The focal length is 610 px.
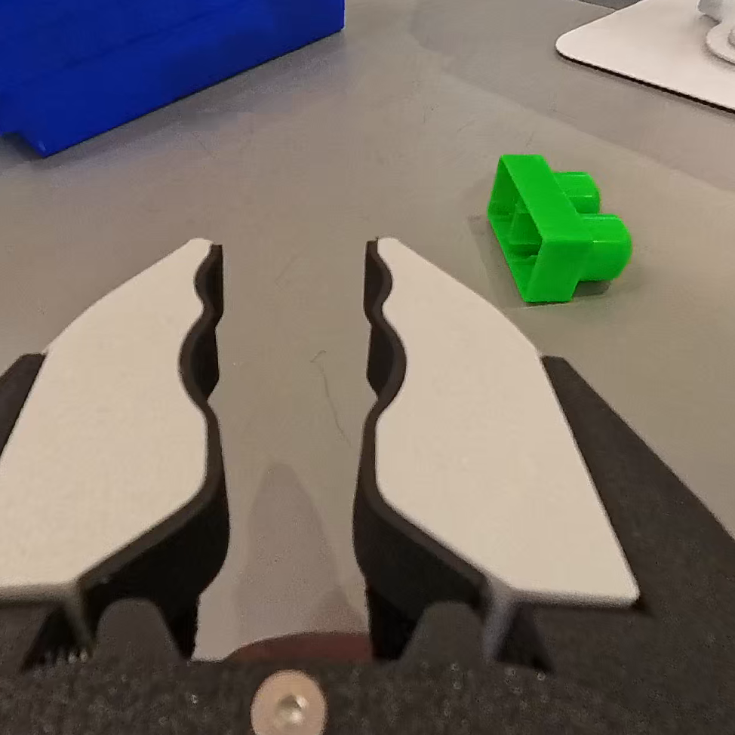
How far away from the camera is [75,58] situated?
1.097 ft

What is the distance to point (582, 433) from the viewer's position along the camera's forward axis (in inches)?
3.39

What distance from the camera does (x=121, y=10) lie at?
33.5 cm

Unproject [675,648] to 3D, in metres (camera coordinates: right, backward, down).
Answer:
(0.028, -0.065, 0.026)

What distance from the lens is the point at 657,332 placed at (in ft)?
0.79

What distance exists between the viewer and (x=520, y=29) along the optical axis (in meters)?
0.44

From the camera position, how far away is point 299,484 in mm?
205

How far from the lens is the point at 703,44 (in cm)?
39.0

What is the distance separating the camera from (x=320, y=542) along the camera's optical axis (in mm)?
192

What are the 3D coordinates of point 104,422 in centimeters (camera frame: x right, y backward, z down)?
(-3.6, -7.9, 0.7)

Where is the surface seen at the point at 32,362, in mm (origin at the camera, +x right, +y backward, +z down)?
(-51, -87, -1)

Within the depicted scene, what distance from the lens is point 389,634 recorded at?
0.575ft
